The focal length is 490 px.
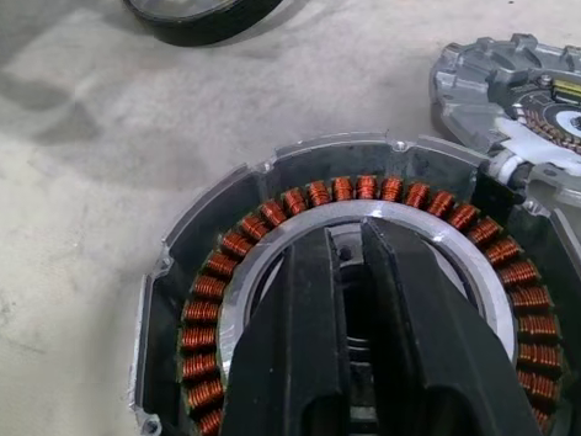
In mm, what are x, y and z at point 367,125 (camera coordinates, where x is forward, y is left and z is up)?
(169, -27, 33)

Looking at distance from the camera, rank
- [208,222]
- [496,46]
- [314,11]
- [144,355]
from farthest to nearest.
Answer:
1. [314,11]
2. [496,46]
3. [208,222]
4. [144,355]

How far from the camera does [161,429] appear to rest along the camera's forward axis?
91mm

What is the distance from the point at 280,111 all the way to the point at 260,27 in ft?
0.188

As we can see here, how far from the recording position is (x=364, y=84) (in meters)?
0.181

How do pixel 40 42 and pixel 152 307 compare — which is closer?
pixel 152 307

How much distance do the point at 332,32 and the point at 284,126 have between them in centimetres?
5.8

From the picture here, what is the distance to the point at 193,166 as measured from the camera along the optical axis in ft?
0.553

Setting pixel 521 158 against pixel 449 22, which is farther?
pixel 449 22

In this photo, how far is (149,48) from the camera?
0.214 metres

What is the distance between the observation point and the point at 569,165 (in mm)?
115

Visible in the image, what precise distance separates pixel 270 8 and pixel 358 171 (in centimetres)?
11.2

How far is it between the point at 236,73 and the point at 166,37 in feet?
0.119

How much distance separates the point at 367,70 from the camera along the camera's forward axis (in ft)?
0.608

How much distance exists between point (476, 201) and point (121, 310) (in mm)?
102

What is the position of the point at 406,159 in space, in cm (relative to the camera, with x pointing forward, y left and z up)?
(12.3, -3.0, 1.5)

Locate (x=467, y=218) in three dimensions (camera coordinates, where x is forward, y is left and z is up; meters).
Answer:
(0.109, -0.040, 0.000)

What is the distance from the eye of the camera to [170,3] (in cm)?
20.8

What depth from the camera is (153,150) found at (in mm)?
176

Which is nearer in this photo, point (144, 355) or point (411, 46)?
point (144, 355)

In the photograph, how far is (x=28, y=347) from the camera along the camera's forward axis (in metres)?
0.137

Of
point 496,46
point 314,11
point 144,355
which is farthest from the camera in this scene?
point 314,11

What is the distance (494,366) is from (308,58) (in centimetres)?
16.0
